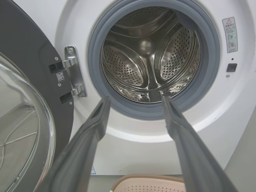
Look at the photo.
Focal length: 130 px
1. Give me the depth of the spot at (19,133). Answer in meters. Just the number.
0.253
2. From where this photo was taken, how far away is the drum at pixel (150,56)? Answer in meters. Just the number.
0.688
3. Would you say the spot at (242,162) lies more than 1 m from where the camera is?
no
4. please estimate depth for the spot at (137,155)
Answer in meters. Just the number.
0.488
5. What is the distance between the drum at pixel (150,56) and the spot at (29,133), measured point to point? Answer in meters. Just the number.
0.595
